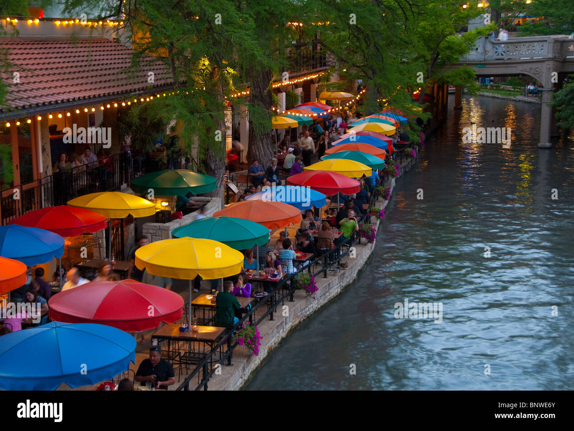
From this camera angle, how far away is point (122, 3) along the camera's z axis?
18.1 m

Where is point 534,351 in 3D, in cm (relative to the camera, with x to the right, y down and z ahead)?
(499, 273, 1427)

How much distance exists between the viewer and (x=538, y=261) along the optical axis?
20713 millimetres

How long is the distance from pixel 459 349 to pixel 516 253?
8136 mm

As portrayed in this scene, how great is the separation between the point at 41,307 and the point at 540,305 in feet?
37.4

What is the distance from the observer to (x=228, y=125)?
95.0 ft

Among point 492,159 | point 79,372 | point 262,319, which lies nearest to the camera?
point 79,372

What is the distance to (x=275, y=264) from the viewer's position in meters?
15.2

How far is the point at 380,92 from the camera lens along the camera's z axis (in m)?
28.1

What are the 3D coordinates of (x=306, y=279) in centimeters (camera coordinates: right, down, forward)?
(42, 139, 1541)

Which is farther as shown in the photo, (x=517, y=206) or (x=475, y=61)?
(x=475, y=61)

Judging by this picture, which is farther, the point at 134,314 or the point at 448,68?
the point at 448,68

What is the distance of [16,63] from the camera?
15.9 meters

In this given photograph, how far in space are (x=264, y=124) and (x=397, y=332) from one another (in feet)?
22.5

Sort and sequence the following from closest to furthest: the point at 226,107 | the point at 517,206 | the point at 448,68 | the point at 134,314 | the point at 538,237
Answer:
1. the point at 134,314
2. the point at 226,107
3. the point at 538,237
4. the point at 517,206
5. the point at 448,68

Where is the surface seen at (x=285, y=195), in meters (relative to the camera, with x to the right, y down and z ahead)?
(-0.03, -0.50, 17.81)

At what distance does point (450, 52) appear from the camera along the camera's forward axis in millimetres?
44763

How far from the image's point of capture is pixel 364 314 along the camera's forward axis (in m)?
16.2

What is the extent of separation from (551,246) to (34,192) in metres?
15.5

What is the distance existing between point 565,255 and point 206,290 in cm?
1181

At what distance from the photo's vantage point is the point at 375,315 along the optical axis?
53.0 feet

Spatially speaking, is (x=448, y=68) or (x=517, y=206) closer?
(x=517, y=206)

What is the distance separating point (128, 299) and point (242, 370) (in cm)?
268
